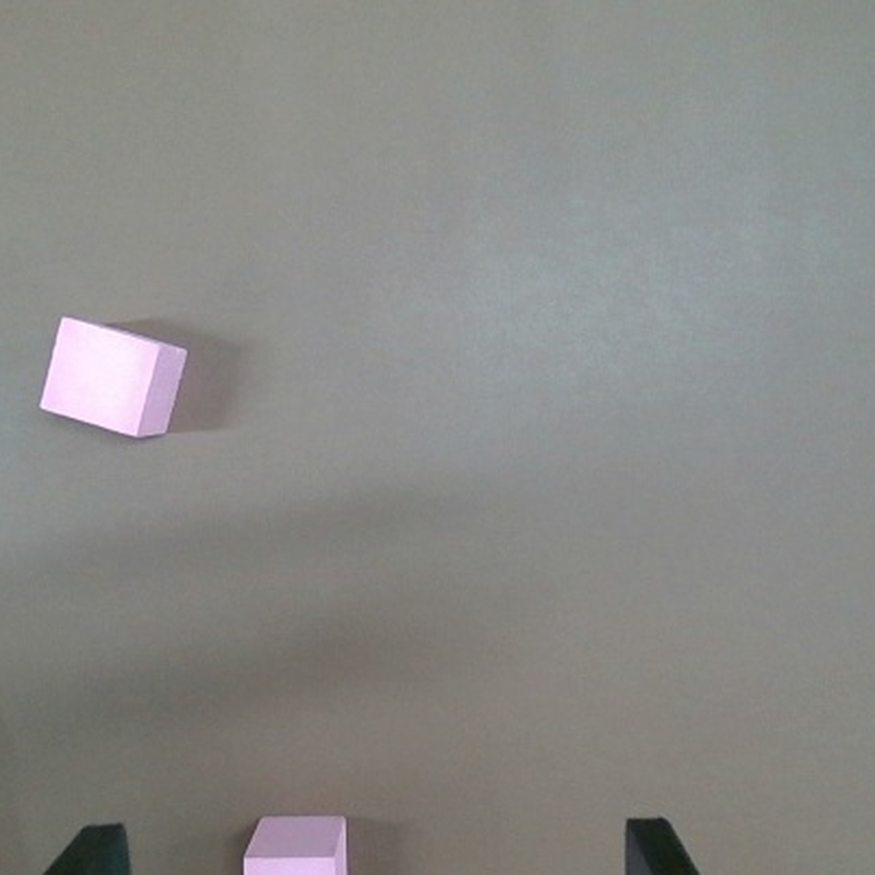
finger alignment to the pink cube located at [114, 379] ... left: 18.3 centimeters, then up: 10.8 centimeters
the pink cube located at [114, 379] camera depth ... 51.6 centimeters
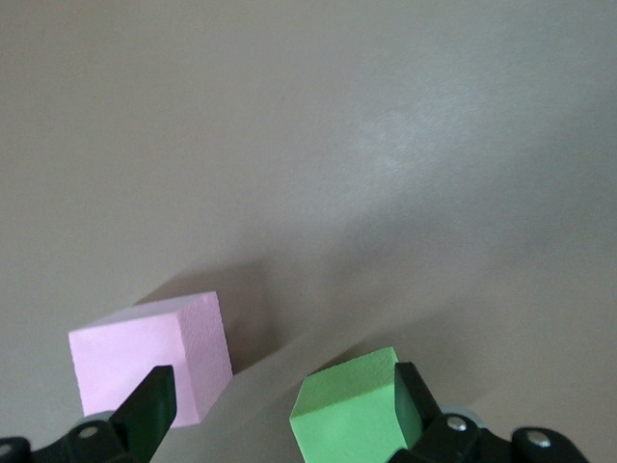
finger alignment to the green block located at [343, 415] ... right: 2.7 centimeters, then down: 3.3 centimeters
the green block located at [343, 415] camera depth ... 18.4 centimeters
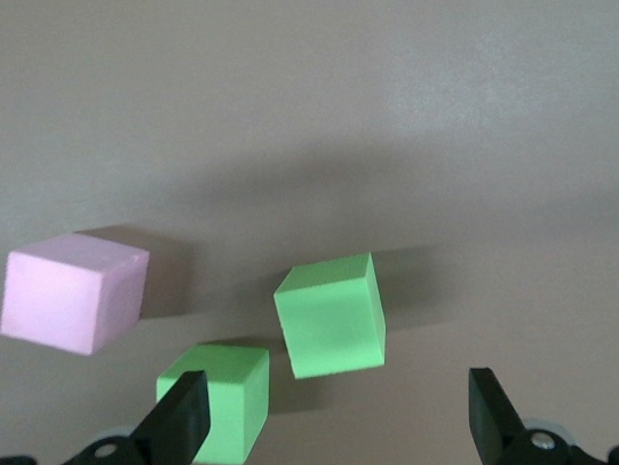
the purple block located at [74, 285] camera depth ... 28.3 centimeters
